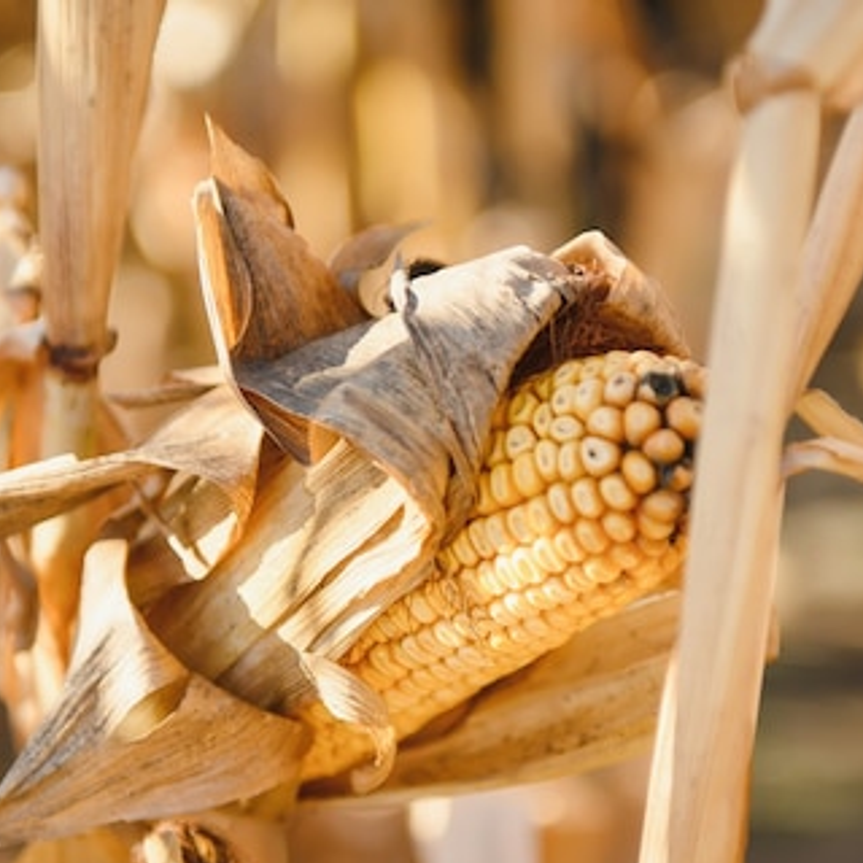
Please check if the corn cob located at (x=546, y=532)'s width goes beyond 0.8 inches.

yes

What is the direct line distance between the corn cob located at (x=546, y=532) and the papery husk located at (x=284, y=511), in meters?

0.070 meters

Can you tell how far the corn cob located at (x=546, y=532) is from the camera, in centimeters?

51.8 centimeters

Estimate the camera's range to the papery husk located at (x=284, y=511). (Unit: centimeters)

56.3 centimeters

